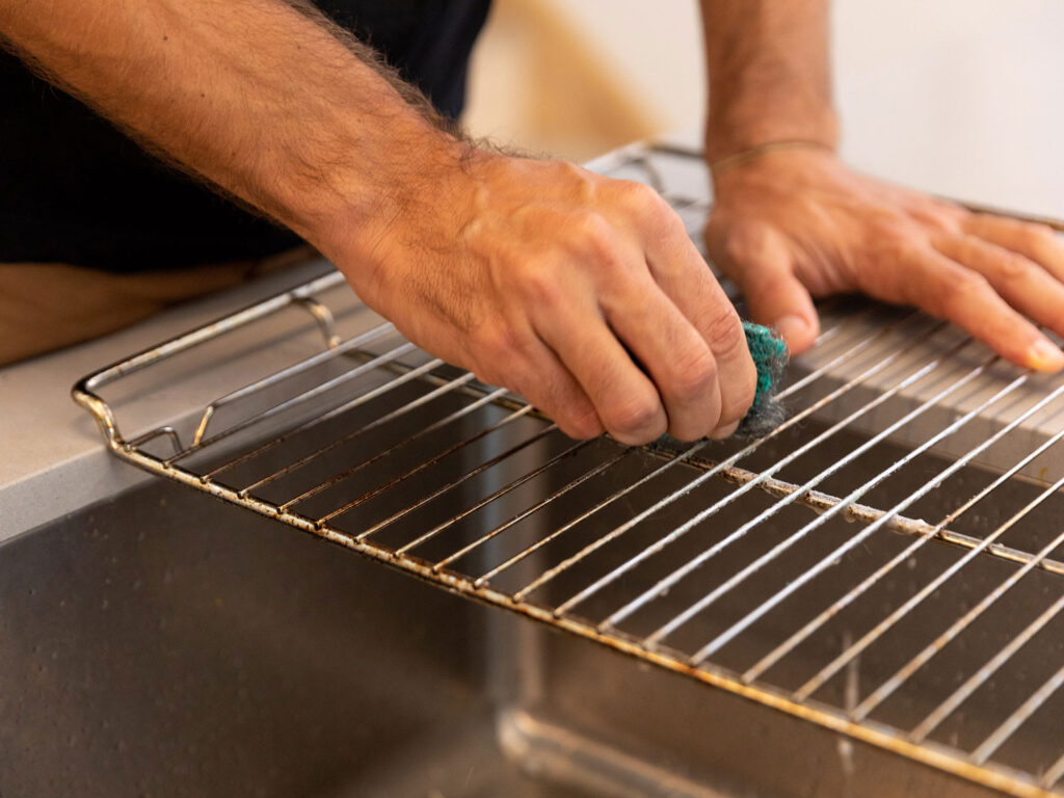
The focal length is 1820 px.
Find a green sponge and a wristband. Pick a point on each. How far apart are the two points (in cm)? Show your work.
Green sponge: pixel (766, 380), depth ~ 73.2 cm
Wristband: pixel (764, 151), depth ~ 93.7 cm
Gap across the image ~ 12.3 cm
Depth gap = 93.7 - 73.2 = 20.5 cm
Straight-line distance = sqrt(gap across the image**2 + depth gap**2) = sqrt(12.3**2 + 20.5**2) = 23.9 cm
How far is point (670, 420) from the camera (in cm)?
69.8
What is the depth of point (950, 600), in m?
0.833
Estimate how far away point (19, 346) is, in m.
0.835
